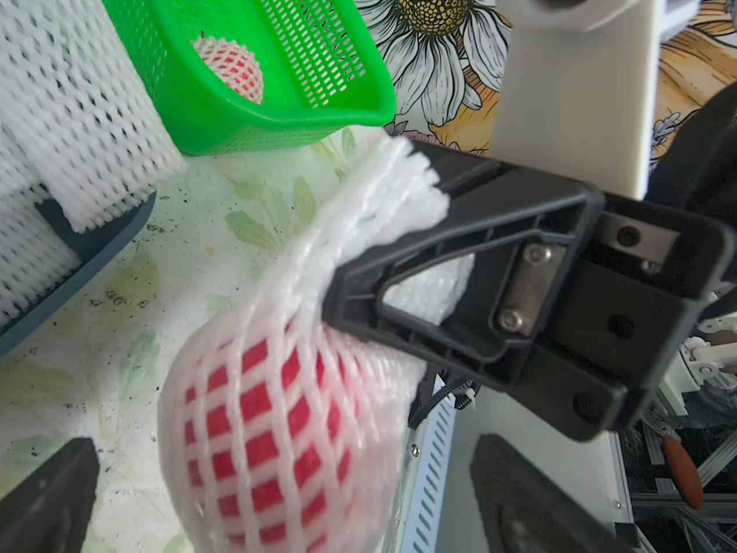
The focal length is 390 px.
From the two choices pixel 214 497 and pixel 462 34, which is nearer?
pixel 214 497

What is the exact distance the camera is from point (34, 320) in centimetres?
12.9

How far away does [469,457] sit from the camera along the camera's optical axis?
0.46 m

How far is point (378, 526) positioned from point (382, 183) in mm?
82

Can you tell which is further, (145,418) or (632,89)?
(145,418)

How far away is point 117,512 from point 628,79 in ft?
0.88

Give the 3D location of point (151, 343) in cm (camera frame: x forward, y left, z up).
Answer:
(22.3, 13.4, -3.9)

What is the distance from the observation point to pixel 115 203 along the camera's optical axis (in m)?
0.17

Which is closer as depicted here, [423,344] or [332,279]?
[332,279]

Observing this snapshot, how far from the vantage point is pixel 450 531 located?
1.271 feet

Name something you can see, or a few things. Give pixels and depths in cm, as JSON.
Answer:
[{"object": "apple", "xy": [262, 409], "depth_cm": 8.7}]

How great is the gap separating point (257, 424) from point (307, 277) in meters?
0.03

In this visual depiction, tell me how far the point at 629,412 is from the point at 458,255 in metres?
0.07

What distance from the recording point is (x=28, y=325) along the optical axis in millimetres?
127

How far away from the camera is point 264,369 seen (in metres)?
0.09

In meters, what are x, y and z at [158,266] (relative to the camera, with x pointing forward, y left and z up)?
(0.240, 0.141, 0.006)

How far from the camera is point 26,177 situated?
5.76 inches

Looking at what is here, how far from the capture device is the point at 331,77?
41.1 centimetres
